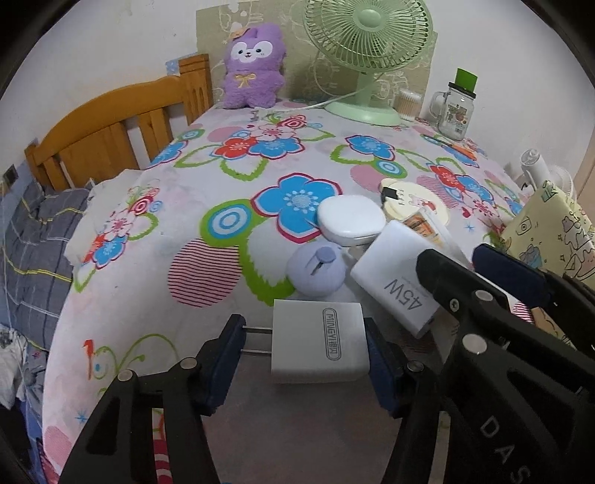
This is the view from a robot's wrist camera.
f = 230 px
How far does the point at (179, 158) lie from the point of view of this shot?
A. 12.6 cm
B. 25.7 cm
B. 25.7 cm
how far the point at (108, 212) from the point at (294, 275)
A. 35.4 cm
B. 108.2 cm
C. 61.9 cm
A. 35.4 cm
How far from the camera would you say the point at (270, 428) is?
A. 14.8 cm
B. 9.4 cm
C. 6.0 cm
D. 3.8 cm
B. 9.4 cm
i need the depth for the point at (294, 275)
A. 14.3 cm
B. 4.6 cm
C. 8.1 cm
A. 14.3 cm
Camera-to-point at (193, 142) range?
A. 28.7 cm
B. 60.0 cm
A. 28.7 cm
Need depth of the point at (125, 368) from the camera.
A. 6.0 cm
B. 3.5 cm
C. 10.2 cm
C. 10.2 cm
